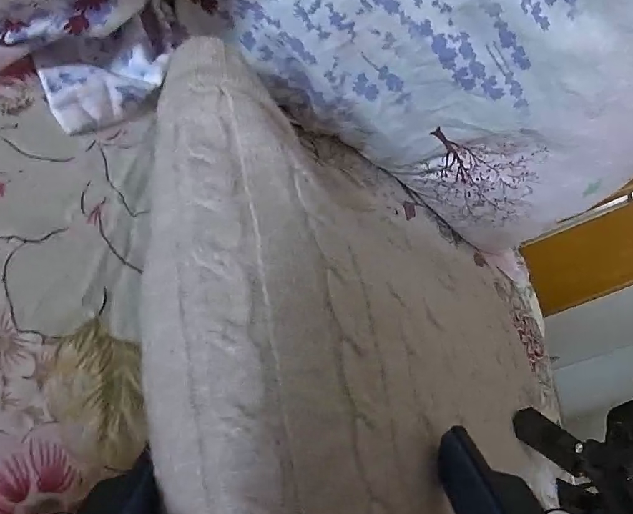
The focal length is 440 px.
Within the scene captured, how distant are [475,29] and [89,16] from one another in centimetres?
16.5

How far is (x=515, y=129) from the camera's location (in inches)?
9.56

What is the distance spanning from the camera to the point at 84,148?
0.13m

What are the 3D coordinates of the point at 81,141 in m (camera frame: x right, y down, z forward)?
(-0.075, -0.040, 0.126)

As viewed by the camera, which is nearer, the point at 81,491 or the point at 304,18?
the point at 81,491

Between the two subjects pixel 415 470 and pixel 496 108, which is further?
pixel 496 108

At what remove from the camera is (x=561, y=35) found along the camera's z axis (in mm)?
186

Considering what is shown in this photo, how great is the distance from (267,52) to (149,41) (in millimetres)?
52

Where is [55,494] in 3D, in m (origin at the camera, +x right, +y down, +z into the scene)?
(-0.063, 0.054, 0.080)

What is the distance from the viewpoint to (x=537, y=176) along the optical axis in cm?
28.6

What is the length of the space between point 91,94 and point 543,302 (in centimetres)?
170.0

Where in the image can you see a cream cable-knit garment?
[302, 375]

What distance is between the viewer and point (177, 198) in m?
0.11

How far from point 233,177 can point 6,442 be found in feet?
0.28

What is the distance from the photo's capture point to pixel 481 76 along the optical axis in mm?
205

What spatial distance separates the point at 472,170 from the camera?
0.907 feet

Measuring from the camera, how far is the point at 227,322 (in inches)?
3.63
